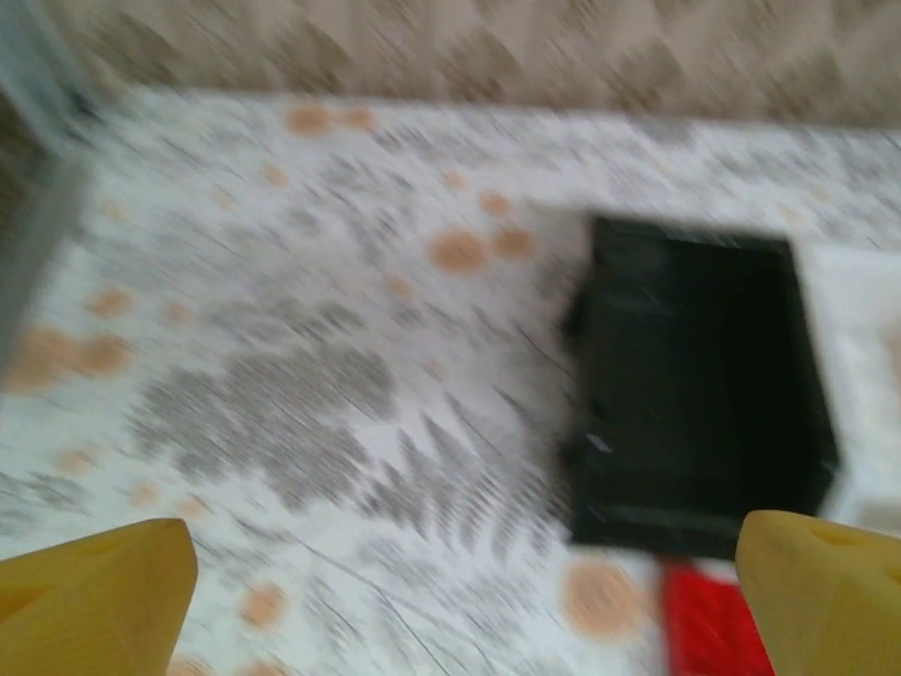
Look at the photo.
length estimate for the black bin (cm): 18
camera depth of the red lego (cm): 27
breadth of the black bin (cm): 12
est. distance the black bin at [698, 395] to the red lego at [710, 618] (cm): 13
